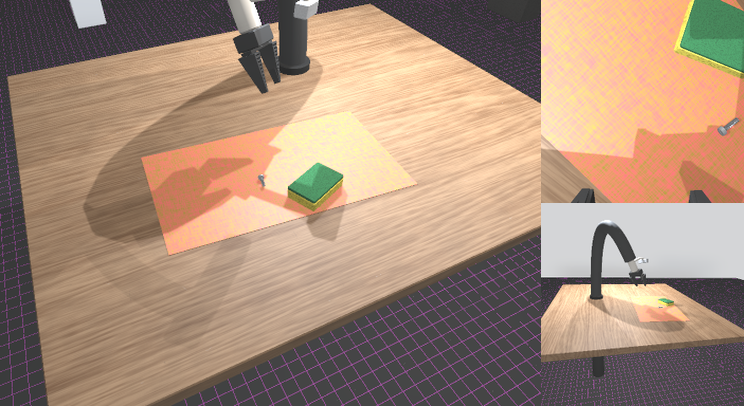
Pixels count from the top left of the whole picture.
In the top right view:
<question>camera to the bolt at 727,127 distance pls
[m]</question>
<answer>0.271</answer>
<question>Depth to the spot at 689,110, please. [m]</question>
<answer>0.271</answer>
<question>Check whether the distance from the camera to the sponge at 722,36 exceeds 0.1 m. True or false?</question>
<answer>true</answer>
